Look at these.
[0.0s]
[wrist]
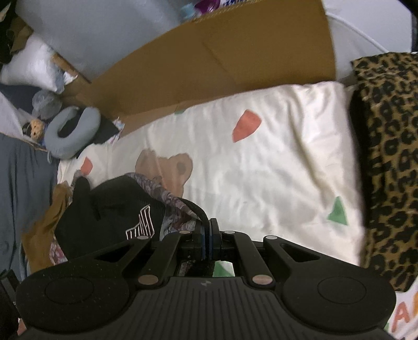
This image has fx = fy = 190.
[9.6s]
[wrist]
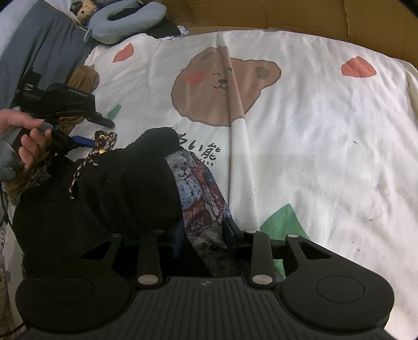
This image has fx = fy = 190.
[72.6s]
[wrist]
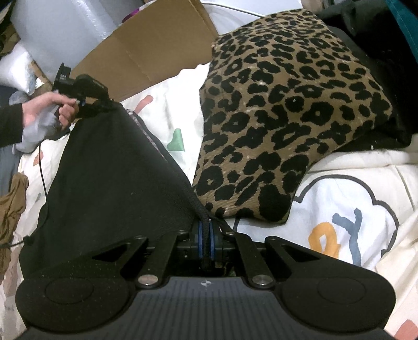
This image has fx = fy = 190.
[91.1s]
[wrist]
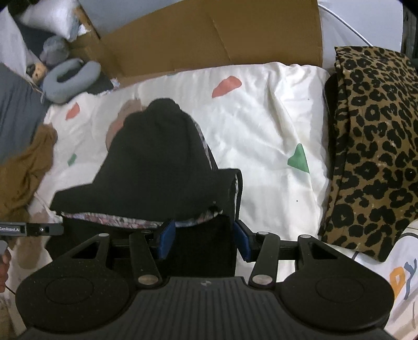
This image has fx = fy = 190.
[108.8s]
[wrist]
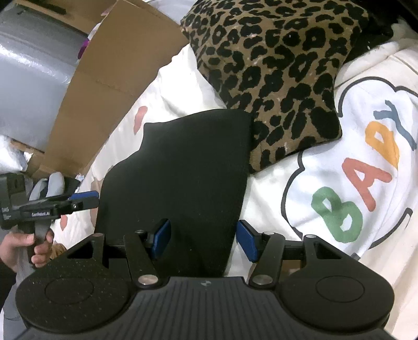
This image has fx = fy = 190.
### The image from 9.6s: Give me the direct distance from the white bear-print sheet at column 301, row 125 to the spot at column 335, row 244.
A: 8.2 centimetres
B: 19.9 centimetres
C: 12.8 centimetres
C

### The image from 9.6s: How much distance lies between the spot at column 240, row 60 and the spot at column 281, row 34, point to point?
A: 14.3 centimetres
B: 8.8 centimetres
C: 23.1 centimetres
A

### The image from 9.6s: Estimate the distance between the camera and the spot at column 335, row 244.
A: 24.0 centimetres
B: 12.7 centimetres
B

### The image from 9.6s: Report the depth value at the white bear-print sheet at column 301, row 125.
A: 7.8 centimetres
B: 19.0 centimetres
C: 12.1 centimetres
B

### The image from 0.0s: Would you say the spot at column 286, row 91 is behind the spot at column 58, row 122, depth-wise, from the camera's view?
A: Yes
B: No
B

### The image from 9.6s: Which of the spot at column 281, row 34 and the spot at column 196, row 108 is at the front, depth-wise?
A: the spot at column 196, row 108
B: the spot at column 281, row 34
A

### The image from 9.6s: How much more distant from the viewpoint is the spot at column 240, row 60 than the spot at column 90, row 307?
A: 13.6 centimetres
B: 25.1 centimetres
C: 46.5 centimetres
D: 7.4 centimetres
B

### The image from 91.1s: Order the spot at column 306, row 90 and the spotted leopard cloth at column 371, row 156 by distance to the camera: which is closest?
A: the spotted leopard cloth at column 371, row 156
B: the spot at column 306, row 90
A

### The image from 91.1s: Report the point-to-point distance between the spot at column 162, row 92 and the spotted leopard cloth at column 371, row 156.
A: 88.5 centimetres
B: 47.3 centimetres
B

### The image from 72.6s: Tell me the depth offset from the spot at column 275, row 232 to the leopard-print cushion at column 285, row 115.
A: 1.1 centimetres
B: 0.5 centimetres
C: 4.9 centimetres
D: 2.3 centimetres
D

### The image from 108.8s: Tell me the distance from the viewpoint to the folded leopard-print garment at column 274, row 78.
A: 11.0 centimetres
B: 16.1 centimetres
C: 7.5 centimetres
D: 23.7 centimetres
B

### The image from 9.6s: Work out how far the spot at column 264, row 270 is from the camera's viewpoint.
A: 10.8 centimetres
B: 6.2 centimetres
B

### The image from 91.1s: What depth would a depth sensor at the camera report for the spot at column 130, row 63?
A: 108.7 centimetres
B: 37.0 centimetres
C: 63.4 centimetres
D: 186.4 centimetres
C

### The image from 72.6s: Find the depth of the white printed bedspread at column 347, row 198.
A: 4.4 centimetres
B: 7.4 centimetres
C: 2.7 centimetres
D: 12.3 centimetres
D

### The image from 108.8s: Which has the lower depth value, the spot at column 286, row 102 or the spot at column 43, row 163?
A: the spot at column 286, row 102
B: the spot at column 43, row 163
A

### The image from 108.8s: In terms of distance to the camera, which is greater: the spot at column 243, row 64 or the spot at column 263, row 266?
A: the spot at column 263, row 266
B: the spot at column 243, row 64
B

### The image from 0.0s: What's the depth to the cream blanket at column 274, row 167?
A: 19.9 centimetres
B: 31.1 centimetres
B

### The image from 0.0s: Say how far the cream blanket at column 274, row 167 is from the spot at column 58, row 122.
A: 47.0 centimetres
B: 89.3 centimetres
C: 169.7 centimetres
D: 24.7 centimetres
B

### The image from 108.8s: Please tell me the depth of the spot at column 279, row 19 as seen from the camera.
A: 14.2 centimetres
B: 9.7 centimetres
A

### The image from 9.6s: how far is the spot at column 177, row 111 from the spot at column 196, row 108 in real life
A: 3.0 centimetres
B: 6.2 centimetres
A

